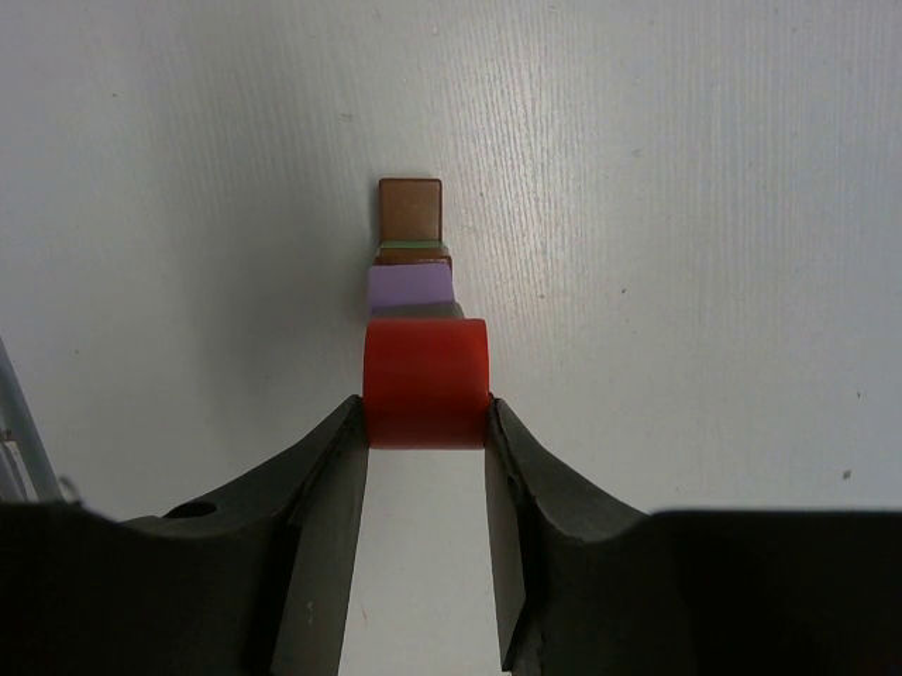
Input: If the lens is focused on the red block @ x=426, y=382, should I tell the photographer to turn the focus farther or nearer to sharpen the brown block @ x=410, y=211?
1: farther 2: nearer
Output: 1
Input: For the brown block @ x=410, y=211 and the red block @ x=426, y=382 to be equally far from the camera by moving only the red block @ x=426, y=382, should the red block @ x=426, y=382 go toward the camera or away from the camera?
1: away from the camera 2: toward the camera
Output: 1
